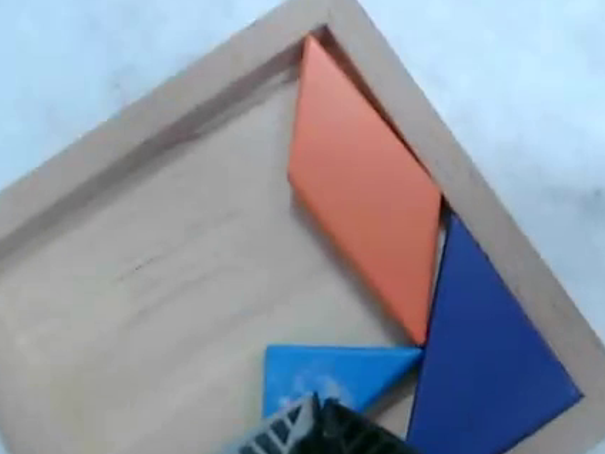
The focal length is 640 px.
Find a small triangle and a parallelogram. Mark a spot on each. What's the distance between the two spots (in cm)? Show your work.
Small triangle: at (330, 376), depth ≈ 13.9 cm
Parallelogram: at (365, 197), depth ≈ 14.3 cm
Offset across the image ≈ 4.0 cm
Depth offset = 14.3 − 13.9 = 0.4 cm
Total distance = √(offset across the image² + depth offset²) = √(4.0² + 0.4²) = 4.0 cm
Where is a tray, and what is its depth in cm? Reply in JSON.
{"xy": [144, 291], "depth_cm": 15.3}
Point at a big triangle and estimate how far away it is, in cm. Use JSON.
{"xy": [487, 347], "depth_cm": 13.8}
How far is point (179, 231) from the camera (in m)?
0.154
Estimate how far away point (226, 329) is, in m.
0.151
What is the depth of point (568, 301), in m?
0.139
